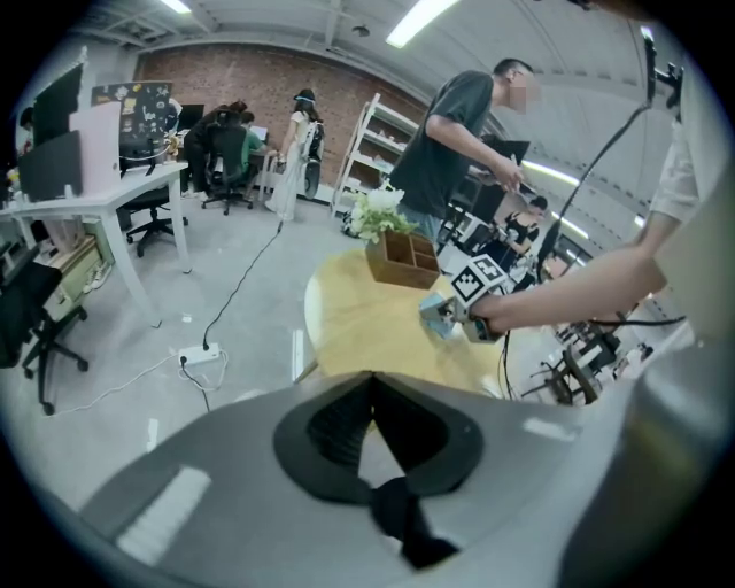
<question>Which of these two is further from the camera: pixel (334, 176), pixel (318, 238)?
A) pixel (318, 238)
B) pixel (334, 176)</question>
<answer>B) pixel (334, 176)</answer>
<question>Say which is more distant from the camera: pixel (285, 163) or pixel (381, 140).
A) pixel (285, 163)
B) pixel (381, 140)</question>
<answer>B) pixel (381, 140)</answer>
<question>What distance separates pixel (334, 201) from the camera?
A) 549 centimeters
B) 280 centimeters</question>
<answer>B) 280 centimeters</answer>
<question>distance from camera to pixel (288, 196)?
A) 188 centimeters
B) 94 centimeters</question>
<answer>A) 188 centimeters</answer>
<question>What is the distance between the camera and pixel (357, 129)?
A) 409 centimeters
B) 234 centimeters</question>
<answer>B) 234 centimeters</answer>
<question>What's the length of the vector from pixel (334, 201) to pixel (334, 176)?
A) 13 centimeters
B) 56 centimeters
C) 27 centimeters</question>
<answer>B) 56 centimeters</answer>
